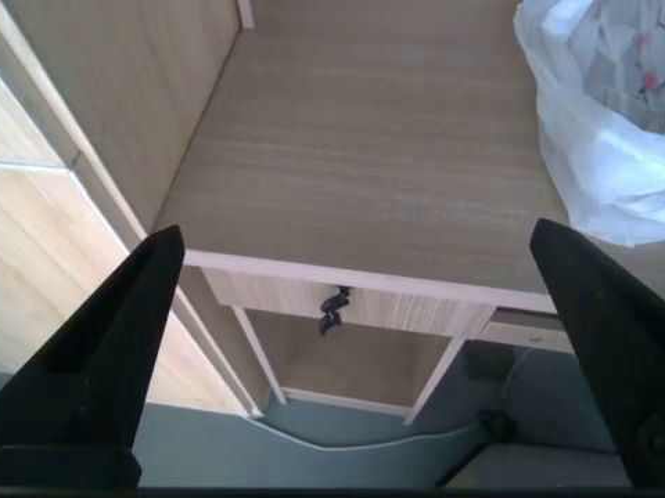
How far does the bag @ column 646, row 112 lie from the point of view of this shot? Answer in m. 0.469 metres.
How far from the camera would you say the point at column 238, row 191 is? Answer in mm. 422 millimetres.
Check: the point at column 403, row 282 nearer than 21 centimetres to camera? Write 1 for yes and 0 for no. 0
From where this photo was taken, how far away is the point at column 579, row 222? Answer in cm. 38.3 centimetres.
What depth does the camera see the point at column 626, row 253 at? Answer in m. 0.388 metres.
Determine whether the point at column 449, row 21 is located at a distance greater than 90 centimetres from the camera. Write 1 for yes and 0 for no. 0
